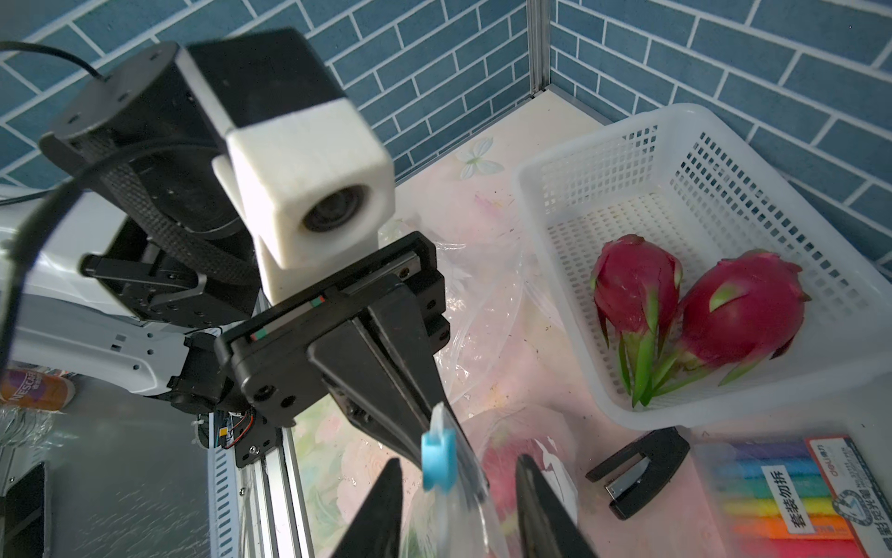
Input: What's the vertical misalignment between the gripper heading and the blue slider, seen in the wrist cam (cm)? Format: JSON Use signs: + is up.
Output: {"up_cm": 0.8}
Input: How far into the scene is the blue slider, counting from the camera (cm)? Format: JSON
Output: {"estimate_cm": 9.0}
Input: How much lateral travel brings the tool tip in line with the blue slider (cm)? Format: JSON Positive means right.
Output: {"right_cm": -0.4}
